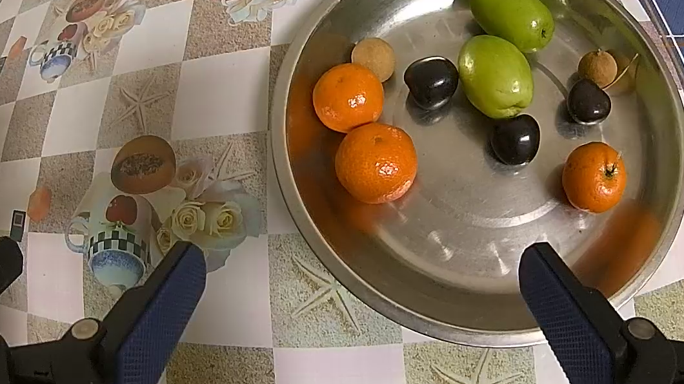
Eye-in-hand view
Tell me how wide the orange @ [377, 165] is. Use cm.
3.9
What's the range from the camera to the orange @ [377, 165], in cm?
18.3
